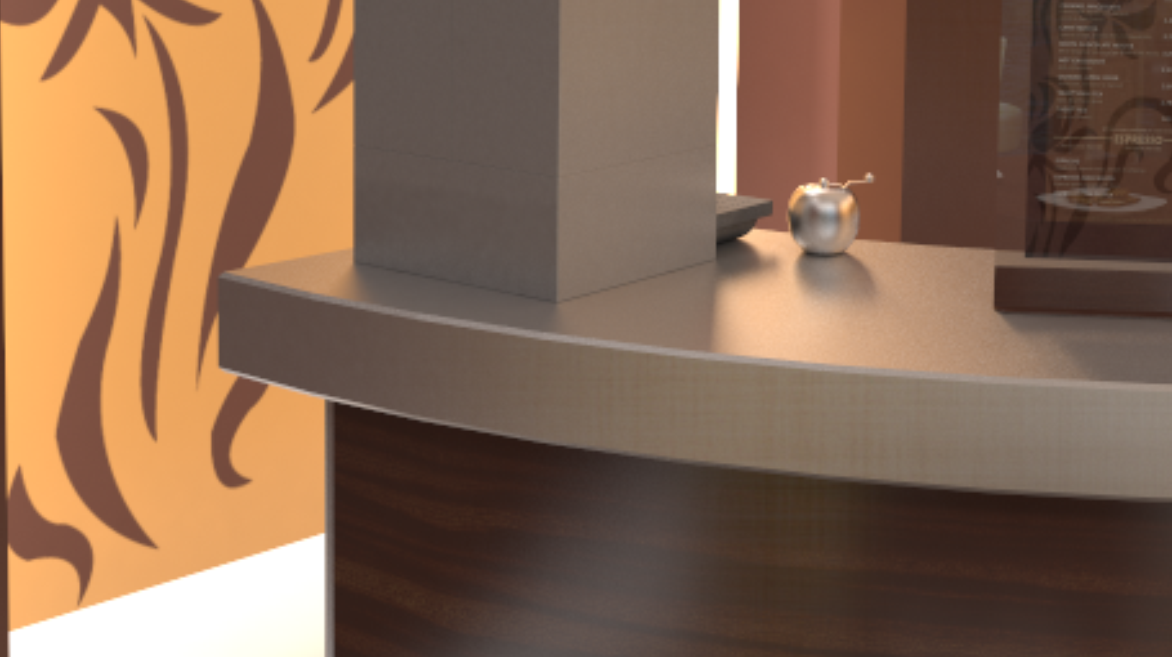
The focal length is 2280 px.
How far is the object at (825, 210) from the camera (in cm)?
237.8
